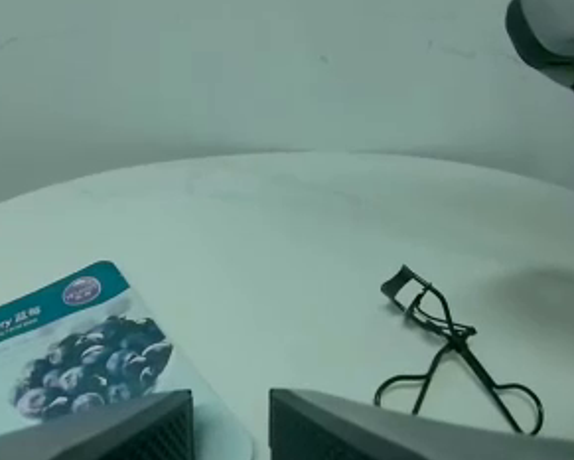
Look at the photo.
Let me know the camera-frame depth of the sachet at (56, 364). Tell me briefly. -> Looks like 0.10 m.
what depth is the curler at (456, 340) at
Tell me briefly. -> Somewhere near 0.15 m.
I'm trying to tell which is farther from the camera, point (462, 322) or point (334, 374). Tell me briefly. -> Point (462, 322), I'd say.
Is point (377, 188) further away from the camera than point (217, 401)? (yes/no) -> yes
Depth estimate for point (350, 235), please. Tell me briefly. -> 0.23 m.
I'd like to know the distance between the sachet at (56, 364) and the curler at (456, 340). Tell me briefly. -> Just about 0.20 m.
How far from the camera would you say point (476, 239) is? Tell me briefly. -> Around 0.25 m.
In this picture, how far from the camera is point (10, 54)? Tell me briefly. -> The camera is 0.27 m from point (10, 54).
